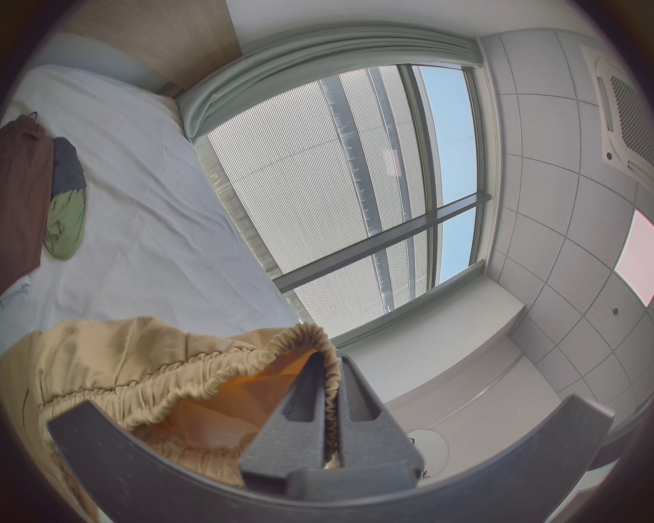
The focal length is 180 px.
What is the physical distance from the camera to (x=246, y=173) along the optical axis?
3.466ft

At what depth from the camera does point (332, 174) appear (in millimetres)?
1229

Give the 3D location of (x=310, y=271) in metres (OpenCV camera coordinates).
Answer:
(-0.138, 0.086, 1.499)

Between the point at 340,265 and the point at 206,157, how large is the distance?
4.238 ft

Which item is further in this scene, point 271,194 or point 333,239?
point 333,239

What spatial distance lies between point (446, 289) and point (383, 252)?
1166mm

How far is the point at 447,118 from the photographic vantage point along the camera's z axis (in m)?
1.159

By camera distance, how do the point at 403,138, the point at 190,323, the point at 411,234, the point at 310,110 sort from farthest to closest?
the point at 411,234 > the point at 403,138 > the point at 310,110 > the point at 190,323

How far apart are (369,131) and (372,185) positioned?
1.370 ft

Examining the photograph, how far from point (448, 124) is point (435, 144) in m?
0.292

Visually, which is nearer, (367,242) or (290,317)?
(290,317)

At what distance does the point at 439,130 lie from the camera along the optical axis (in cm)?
121.4

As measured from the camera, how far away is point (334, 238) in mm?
1526

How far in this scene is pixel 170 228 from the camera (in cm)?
48.4

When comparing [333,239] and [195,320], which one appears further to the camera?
[333,239]

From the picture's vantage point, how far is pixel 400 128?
3.758ft

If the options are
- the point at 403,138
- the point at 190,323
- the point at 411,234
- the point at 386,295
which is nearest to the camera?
the point at 190,323

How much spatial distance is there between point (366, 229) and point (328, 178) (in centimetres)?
57.8

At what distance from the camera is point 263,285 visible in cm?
117.6

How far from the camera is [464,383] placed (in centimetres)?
164.0

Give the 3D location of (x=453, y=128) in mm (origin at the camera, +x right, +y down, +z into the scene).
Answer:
(1232, -1298, 1222)

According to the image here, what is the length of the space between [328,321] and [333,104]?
1938 millimetres

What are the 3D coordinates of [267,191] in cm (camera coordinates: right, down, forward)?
(-41.6, -50.1, 116.7)
